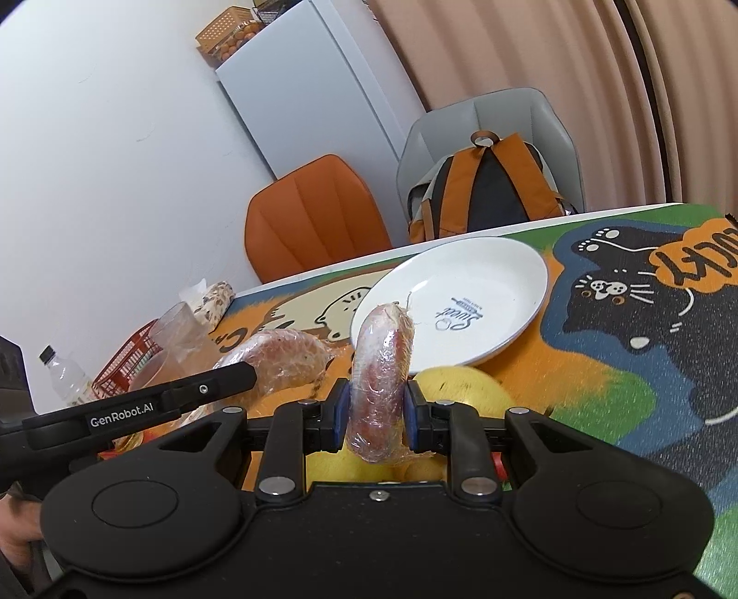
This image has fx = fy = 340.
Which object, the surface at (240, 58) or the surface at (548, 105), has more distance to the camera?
surface at (240, 58)
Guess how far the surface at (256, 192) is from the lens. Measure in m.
1.204
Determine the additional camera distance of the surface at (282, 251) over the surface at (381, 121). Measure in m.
0.166
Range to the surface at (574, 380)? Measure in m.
0.234
